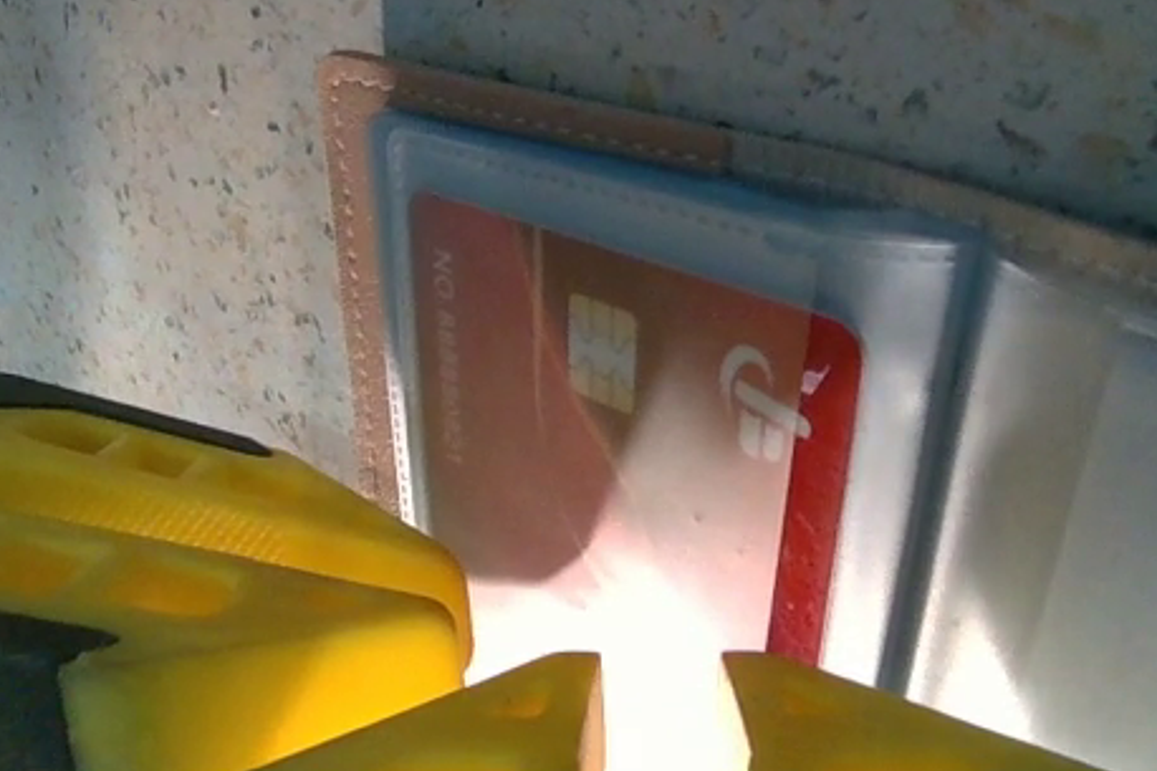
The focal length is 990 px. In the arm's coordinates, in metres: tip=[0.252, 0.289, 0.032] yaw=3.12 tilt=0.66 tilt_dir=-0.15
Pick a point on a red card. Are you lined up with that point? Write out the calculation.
Red card: at (627, 418)
Spot straight below the gripper: (713, 651)
Offset right in the picture: about -0.009 m
Offset up in the picture: about 0.023 m
Picture right, in the arm's axes = (cos(yaw), sin(yaw)) = (cos(3.12), sin(3.12)) = (-1.000, 0.022)
Picture up, in the arm's axes = (-sin(yaw), cos(yaw)) = (-0.022, -1.000)
Move = offset right * picture right + offset up * picture up = -0.009 * (-1.000, 0.022) + 0.023 * (-0.022, -1.000) = (0.008, -0.023) m
New position = tip + move = (0.252, 0.289) + (0.008, -0.023) = (0.260, 0.266) m
Length of the move = sqrt(0.008^2 + (-0.023)^2) = 0.024 m
Lined up (within 0.02 m)? 0.024 >= 0.02, so no
